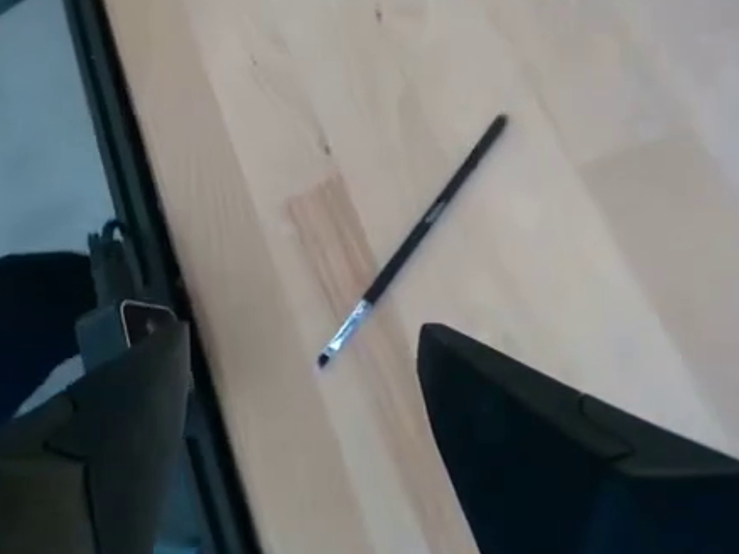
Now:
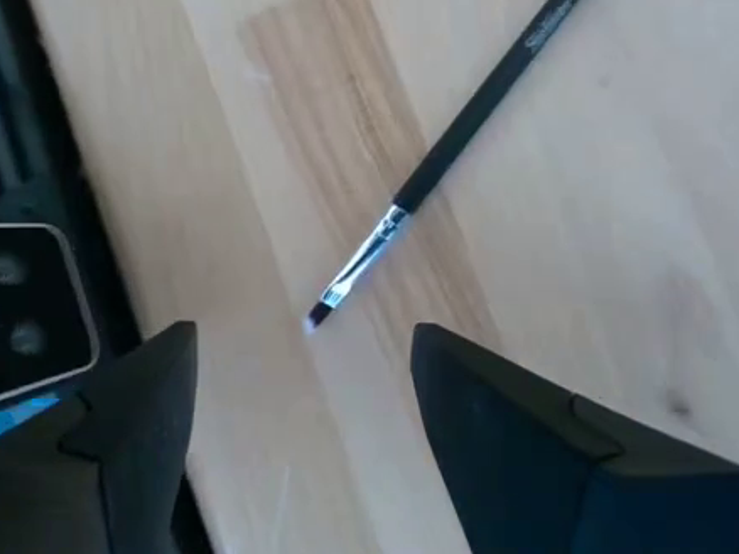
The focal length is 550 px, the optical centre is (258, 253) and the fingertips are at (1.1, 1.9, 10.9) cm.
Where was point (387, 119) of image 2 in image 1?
[358, 256]
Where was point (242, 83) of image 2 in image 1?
[279, 234]
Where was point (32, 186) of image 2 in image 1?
[151, 289]
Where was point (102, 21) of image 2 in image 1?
[200, 198]
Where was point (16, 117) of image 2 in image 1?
[144, 249]
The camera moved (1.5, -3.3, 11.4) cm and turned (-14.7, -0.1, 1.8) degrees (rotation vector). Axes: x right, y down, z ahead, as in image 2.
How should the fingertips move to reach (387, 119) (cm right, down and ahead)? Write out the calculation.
In image 1: (358, 256)
Lens distortion: small, but there's too little parallax to triangulate reliably
Depth by eye ≈ 13.8 cm
Right of the camera = (x - centre x) × depth / focal length = (387 - 258) × 13.8 / 550 = 3.2 cm
Down from the camera = (y - centre y) × depth / focal length = (119 - 253) × 13.8 / 550 = -3.4 cm
Offset = (right, down, depth) - fingertips = (3.2, -3.4, 13.8) - (1.1, 1.9, 10.9) = (2.1, -5.3, 2.9) cm
Would the fingertips close on that exact spot? no
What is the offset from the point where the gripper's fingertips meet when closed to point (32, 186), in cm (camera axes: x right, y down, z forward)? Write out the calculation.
In image 1: (151, 289)
Lens distortion: small
With the camera's turn undone = (151, 289) rotated by (14.7, 0.1, -1.8) degrees = (149, 150)
Shift in x = 149 - 32 = 117 px
Pixels from centre = 149 - 258 = -109 px
Depth = (focal length × move right - pixels from centre × move ahead) / shift = (550 × 1.5 - (-109) × 11.4) / 117 = (825 - (-1242.6)) / 117 = 2067.6 / 117 = 17.7 cm
Right of the camera = (x - centre x) × depth / focal length = (32 - 258) × 17.7 / 550 = -7.3 cm
Down from the camera = (y - centre y) × depth / focal length = (186 - 253) × 17.7 / 550 = -2.2 cm
Offset = (right, down, depth) - fingertips = (-7.3, -2.2, 17.7) - (1.1, 1.9, 10.9) = (-8.4, -4.1, 6.8) cm
Would the fingertips close on that exact spot? no
